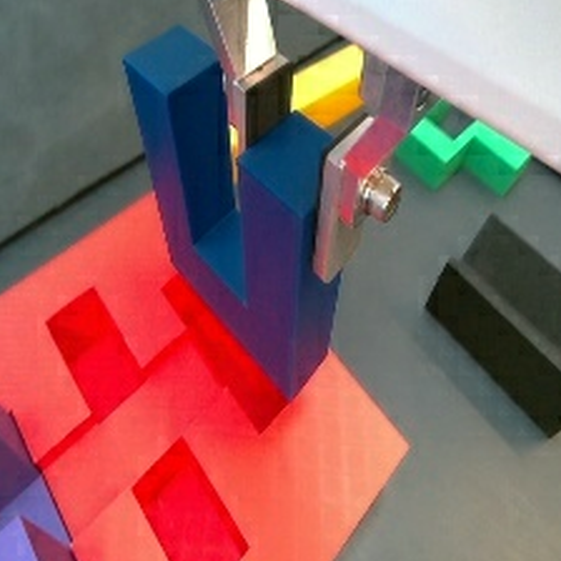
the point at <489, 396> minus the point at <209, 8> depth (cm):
18.6
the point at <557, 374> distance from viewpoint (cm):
27.4
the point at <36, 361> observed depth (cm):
23.4
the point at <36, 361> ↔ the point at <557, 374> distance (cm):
34.6
